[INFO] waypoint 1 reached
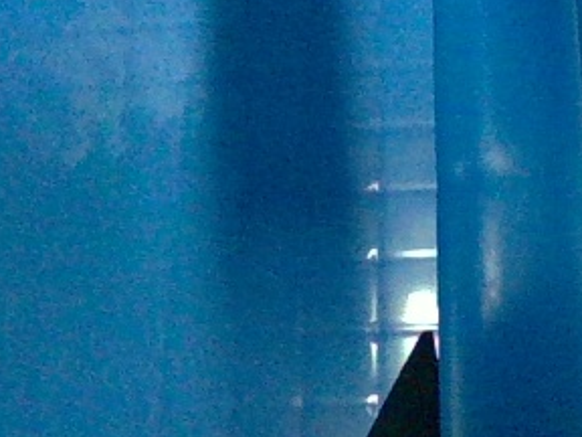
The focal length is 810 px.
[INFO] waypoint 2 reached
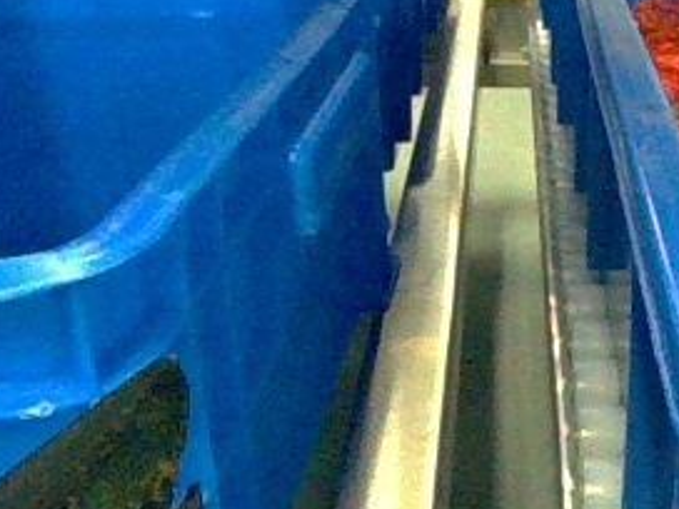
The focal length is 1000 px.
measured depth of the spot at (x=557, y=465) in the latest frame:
41.8 cm
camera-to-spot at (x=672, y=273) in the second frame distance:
20.1 cm
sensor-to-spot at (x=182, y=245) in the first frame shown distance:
25.5 cm
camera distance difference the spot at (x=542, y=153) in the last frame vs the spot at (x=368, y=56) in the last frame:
32.3 cm
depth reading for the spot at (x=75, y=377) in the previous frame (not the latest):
25.1 cm
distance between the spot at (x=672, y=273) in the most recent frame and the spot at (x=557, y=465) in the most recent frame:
23.4 cm
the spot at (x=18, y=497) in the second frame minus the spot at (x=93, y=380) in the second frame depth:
-12.0 cm
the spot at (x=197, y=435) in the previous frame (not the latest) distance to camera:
24.3 cm
